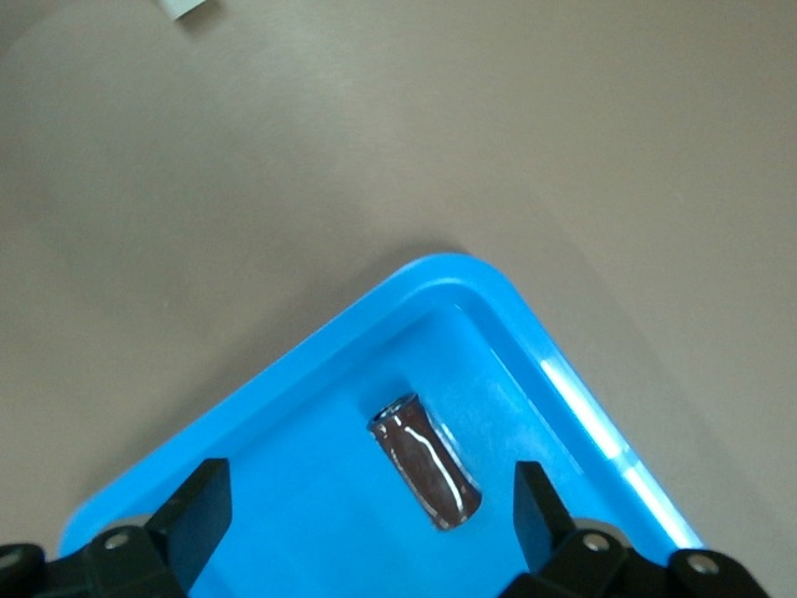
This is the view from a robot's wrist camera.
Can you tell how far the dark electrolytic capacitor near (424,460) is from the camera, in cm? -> The depth is 22.6cm.
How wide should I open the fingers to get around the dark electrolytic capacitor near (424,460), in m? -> It's about 0.027m across.
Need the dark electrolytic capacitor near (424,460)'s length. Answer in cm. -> Looks like 6.4cm.
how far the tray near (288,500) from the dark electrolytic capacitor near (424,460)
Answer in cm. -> They're about 8.2cm apart.
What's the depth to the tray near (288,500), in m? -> Estimated at 0.255m.
